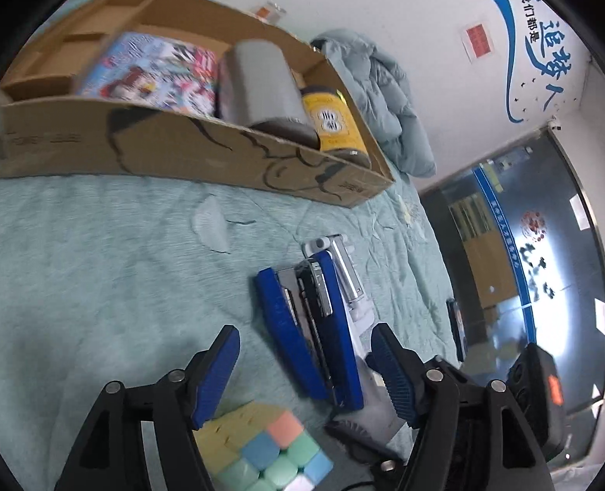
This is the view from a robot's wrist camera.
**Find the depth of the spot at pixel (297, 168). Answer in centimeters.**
About 23.2 cm.

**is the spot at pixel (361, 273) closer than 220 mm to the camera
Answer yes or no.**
No.

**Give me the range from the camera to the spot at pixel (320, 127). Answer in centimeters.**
About 24.6 cm.

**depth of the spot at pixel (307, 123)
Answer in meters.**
About 0.188 m.

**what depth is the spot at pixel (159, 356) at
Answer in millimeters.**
About 129 mm.

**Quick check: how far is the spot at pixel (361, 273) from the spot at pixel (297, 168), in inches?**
About 6.8 in.

